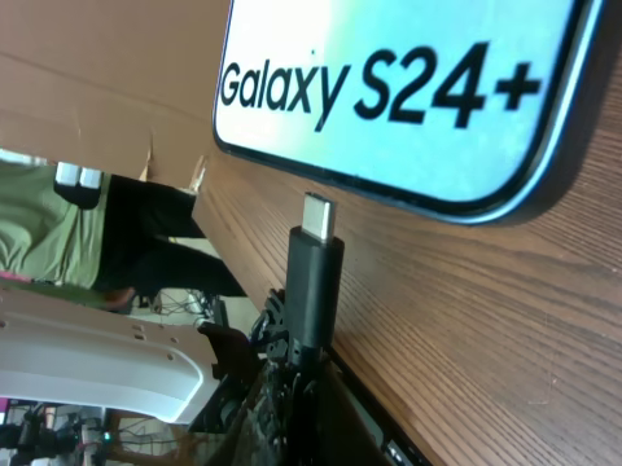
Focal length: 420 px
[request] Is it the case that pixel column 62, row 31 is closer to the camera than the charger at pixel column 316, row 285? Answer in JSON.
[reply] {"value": false}
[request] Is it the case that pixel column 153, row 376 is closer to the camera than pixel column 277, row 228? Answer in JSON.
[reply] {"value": true}
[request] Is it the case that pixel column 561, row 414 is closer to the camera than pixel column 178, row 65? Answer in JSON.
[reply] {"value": true}
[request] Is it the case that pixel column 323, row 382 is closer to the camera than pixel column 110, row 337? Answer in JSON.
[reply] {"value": true}
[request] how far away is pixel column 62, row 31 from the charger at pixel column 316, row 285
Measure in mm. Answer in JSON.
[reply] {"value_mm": 754}
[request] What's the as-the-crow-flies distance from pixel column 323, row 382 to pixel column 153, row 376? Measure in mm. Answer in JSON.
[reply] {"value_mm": 260}
